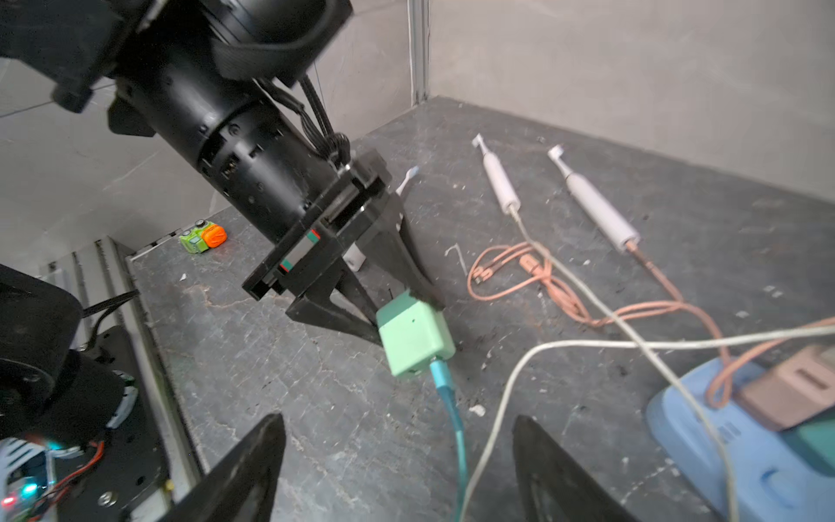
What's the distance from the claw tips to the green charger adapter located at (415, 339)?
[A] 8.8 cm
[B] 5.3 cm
A

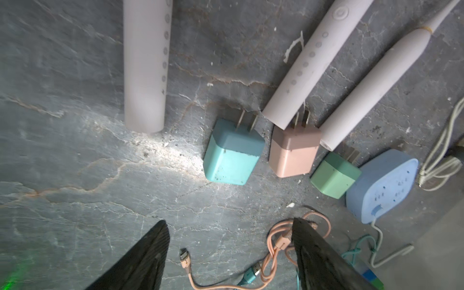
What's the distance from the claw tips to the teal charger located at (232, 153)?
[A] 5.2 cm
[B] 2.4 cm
A

